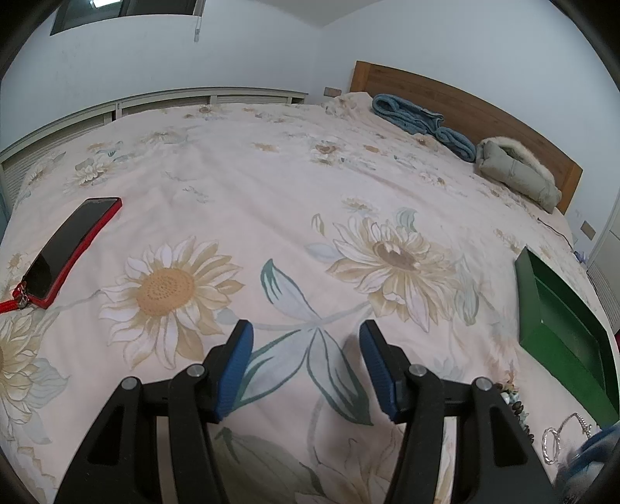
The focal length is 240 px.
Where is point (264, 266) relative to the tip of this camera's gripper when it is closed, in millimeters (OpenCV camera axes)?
(-30, -31, 36)

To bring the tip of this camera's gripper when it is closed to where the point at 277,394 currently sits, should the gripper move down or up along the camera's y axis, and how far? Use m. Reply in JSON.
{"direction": "down", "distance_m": 0.030}

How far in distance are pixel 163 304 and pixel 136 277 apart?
3.5cm

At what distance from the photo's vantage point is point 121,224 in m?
0.175

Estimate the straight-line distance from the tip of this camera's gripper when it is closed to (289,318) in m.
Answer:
0.013

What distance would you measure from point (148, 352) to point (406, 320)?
0.534 ft

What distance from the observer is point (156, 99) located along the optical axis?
0.922 m

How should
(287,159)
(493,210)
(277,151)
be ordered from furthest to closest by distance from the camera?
(493,210) > (277,151) > (287,159)

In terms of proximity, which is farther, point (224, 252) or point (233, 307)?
point (224, 252)

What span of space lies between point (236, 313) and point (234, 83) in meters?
1.734

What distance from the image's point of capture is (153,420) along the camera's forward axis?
2.28 inches

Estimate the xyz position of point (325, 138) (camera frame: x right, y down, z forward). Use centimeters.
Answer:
(5.1, -33.6, 58.8)

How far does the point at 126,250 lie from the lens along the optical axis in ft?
0.496

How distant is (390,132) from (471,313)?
118.9 centimetres

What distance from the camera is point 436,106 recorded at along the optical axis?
3.929 ft

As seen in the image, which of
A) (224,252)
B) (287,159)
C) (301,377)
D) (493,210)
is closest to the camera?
(301,377)

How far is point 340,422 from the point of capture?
9.6 centimetres

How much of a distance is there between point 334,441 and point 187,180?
298 mm

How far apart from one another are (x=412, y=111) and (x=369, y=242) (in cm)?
134.0

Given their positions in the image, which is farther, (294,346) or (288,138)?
(288,138)

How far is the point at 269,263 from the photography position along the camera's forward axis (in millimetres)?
171

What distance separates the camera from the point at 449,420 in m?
0.101

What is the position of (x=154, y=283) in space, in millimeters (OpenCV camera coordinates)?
(-101, 15, 134)

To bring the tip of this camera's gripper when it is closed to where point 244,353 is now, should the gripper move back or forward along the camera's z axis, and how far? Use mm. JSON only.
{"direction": "back", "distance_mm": 31}

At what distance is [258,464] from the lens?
2.90 inches

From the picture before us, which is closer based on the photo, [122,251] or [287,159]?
[122,251]

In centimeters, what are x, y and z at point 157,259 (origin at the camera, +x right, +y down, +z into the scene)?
(-11.0, -0.1, 15.0)
